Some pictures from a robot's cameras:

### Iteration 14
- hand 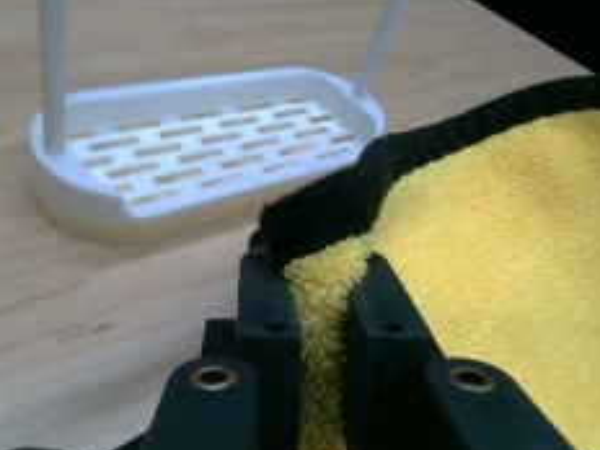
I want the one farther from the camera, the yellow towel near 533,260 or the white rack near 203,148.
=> The white rack

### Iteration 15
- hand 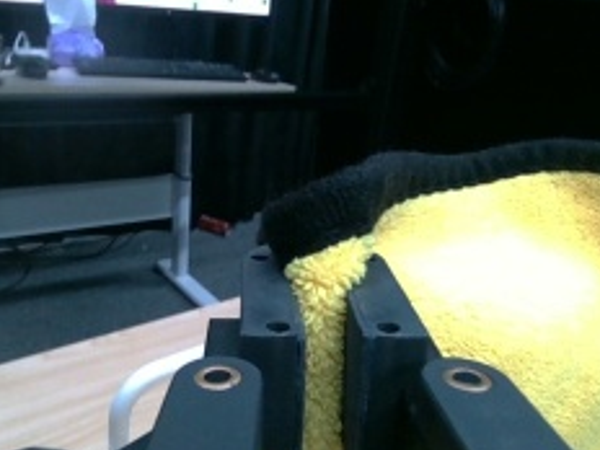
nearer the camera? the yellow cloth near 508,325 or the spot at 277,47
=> The yellow cloth near 508,325
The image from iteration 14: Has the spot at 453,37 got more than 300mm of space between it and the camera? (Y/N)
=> Y
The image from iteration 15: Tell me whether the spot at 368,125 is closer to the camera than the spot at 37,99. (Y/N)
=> N
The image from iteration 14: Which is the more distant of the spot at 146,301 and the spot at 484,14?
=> The spot at 484,14
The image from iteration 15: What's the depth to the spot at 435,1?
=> 1463mm
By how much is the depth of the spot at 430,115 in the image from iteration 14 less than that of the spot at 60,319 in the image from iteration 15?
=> 1278mm
